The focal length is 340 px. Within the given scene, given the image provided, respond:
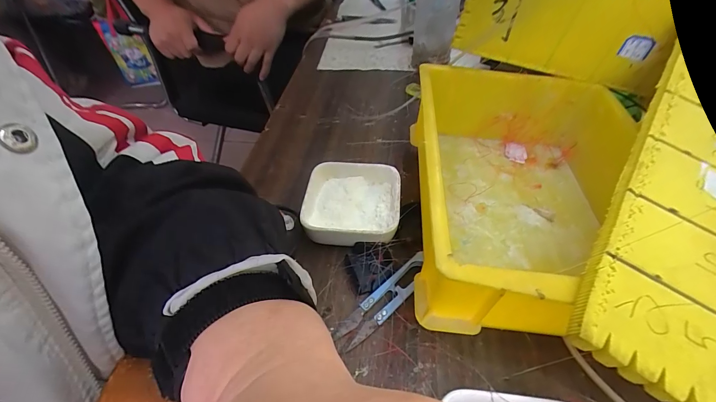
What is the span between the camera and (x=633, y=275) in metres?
0.16

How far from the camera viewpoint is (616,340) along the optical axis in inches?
5.66

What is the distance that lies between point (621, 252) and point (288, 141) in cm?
33.5

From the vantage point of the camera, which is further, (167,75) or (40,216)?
(167,75)

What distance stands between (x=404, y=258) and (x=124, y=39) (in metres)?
1.69

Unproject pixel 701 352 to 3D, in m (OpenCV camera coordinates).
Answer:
(0.144, 0.064, 0.143)

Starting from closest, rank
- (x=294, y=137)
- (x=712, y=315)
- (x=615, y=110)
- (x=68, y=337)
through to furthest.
(x=712, y=315)
(x=68, y=337)
(x=615, y=110)
(x=294, y=137)

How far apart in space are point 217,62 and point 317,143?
19.00 inches

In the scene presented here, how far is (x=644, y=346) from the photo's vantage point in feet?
0.47

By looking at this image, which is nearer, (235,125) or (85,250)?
(85,250)

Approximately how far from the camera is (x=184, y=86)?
85.1 cm

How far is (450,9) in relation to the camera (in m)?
0.47

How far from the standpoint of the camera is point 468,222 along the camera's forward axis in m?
0.29

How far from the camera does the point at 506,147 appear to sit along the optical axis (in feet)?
1.20

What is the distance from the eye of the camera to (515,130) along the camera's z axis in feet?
1.18

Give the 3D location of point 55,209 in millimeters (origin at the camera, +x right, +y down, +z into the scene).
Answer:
(-146, 4, 165)

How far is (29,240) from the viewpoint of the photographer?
0.16 m

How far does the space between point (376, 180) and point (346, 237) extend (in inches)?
3.07

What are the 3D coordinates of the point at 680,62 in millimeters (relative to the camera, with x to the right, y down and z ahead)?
(215, -92, 227)

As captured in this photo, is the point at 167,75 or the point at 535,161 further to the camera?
the point at 167,75

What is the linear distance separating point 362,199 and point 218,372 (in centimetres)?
21.3

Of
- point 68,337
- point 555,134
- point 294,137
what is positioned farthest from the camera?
point 294,137

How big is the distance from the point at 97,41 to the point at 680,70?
195.0 centimetres
